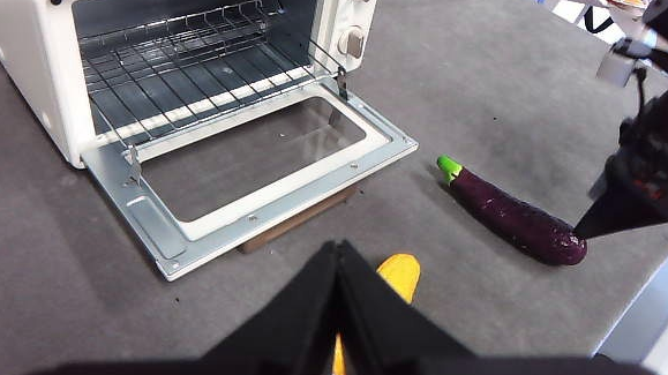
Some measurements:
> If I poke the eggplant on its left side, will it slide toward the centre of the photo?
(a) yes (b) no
b
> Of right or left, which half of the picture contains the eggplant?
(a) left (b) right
b
